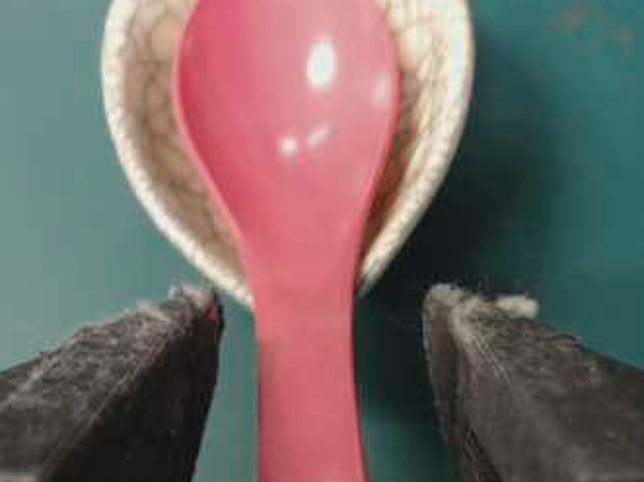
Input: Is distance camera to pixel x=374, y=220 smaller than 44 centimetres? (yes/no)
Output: yes
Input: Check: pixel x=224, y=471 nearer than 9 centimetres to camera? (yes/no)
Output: no
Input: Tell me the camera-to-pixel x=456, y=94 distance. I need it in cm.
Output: 19.8
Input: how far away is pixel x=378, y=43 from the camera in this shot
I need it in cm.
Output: 20.6
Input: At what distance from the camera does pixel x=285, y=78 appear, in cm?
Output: 20.8
